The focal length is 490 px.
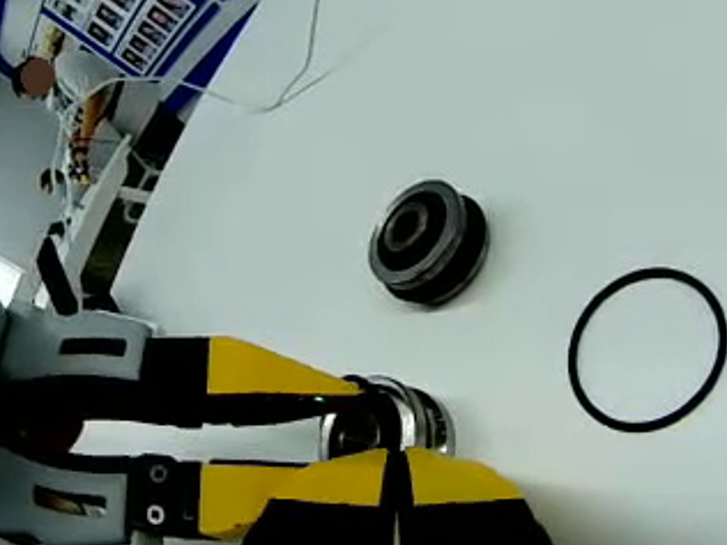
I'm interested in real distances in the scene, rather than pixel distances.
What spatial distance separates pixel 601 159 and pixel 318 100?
0.846 feet

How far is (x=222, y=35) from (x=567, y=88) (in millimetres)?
3166

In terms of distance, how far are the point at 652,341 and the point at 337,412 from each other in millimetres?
94

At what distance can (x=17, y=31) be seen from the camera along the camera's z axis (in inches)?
118.56

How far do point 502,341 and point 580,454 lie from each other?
0.149 feet

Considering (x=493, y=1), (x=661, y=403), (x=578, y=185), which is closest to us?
(x=661, y=403)

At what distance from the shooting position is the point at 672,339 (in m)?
0.105

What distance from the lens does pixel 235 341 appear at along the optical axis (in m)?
0.147

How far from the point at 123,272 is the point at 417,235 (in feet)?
1.886

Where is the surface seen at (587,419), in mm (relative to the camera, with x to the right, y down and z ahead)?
(58, 40, 115)

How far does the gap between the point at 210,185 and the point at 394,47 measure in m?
0.249

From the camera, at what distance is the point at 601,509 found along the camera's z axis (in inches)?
3.96

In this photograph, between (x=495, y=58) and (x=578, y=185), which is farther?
(x=495, y=58)

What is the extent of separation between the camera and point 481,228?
0.164 meters

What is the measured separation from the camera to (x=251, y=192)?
1.208 feet

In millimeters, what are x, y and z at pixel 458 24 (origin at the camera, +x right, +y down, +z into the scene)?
(55, -145, 254)

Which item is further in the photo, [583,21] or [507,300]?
[583,21]

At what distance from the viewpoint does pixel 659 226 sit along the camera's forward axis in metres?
0.120

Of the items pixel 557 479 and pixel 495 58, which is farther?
pixel 495 58

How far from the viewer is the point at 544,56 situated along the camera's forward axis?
187 mm

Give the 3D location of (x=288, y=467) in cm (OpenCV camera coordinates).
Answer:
(-2.1, 5.3, 12.4)

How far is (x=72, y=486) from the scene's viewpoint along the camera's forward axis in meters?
0.115

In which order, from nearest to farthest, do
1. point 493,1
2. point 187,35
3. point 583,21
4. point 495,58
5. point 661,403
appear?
1. point 661,403
2. point 583,21
3. point 495,58
4. point 493,1
5. point 187,35
